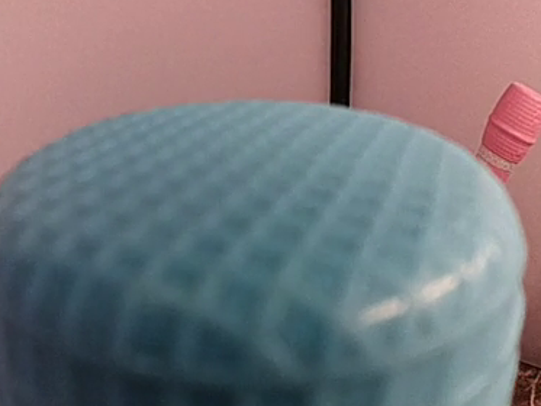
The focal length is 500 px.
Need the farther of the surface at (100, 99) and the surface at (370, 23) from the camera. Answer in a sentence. Looking at the surface at (100, 99) and the surface at (370, 23), the one further back is the surface at (370, 23).
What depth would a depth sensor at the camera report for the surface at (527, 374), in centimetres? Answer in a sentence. The range from the camera to the surface at (527, 374) is 72.1 cm.
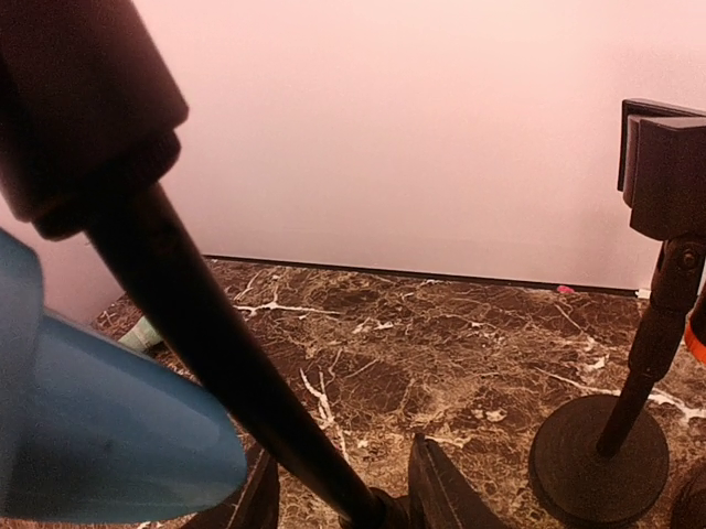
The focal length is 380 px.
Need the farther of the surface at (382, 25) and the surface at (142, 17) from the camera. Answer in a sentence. Looking at the surface at (382, 25) and the surface at (142, 17), the one further back is the surface at (142, 17).
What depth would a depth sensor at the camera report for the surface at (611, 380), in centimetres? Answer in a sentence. The range from the camera to the surface at (611, 380) is 25.5 cm.
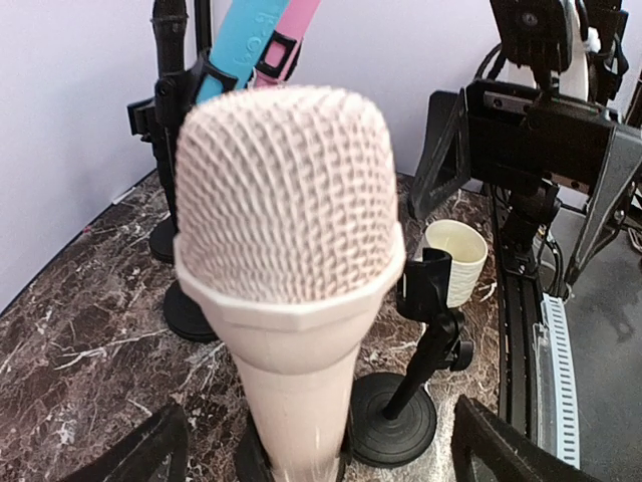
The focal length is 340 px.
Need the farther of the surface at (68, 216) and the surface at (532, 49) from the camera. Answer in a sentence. Looking at the surface at (68, 216) and the surface at (532, 49), the one further back is the surface at (68, 216).
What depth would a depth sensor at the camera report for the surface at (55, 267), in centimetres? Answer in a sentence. The range from the camera to the surface at (55, 267) is 46.5 cm.
